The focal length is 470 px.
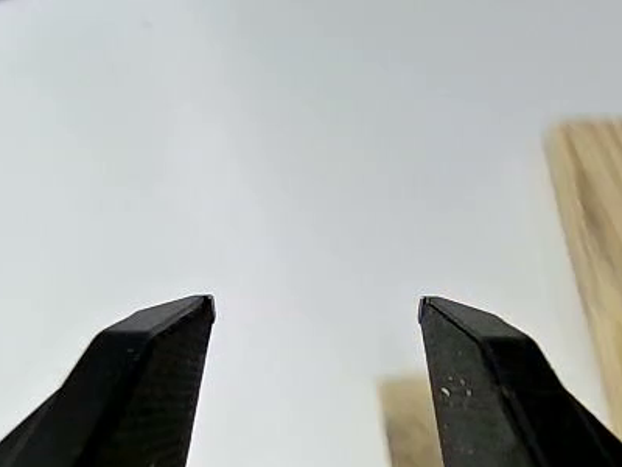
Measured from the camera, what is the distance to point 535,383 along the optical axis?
63 mm

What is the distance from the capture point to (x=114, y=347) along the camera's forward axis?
0.070 m

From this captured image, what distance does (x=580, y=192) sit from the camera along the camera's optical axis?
6.45 inches

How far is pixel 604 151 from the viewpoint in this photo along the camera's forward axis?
17.1 cm

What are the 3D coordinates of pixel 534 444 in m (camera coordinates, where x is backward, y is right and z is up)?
(-0.055, 0.027, -0.026)

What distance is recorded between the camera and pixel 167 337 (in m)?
0.075

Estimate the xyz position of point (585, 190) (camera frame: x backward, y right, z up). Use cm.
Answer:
(-16.4, 9.6, 1.5)

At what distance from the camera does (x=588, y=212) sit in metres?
0.160

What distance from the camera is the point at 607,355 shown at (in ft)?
0.467

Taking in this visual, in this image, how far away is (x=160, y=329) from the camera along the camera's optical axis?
0.076m

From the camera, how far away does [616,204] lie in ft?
0.525
